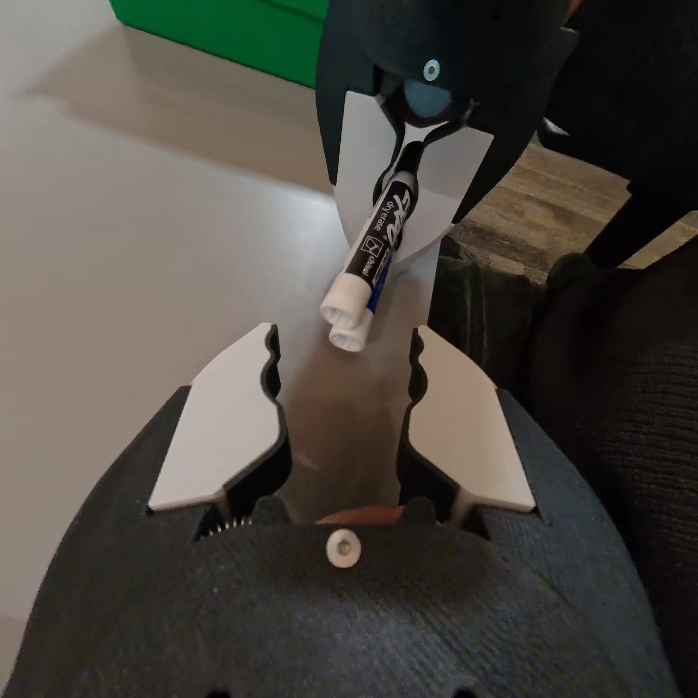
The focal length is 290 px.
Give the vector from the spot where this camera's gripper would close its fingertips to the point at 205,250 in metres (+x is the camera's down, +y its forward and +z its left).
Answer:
(-0.056, 0.049, 0.093)

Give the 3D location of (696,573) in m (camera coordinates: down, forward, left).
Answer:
(0.098, 0.128, -0.151)

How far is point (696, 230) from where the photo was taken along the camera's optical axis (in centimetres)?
158.0

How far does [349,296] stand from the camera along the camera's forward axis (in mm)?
124

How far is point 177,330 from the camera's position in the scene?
0.168 metres

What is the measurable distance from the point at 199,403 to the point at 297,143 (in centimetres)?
25.9

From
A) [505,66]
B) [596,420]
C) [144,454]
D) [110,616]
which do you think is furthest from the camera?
[596,420]

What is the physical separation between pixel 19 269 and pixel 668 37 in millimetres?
383

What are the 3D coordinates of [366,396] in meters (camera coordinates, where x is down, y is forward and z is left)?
(0.028, 0.173, -0.010)

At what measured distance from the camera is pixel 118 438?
0.141m

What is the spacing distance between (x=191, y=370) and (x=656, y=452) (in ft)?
0.814

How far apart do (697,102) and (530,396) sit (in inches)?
8.29

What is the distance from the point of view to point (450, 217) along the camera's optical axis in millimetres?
151

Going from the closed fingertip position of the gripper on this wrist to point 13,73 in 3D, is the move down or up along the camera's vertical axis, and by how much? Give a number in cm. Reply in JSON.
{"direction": "up", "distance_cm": 20.2}

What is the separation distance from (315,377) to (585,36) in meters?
0.252

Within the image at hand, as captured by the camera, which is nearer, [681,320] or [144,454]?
[144,454]

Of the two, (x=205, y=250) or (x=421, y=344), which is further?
(x=205, y=250)

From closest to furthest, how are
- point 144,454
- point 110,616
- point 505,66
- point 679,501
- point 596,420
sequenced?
point 110,616
point 144,454
point 505,66
point 679,501
point 596,420

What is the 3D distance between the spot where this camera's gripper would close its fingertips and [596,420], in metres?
0.161

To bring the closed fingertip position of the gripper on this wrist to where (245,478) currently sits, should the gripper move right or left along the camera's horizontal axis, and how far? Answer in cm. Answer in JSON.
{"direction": "left", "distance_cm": 2.1}

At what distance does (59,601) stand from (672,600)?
8.81 inches

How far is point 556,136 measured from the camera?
250 millimetres

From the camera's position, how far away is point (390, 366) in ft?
0.604

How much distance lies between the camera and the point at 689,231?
1567 mm

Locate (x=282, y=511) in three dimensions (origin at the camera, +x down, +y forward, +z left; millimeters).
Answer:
(32, 58, 13)

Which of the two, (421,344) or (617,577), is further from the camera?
(421,344)

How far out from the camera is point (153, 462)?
68 mm
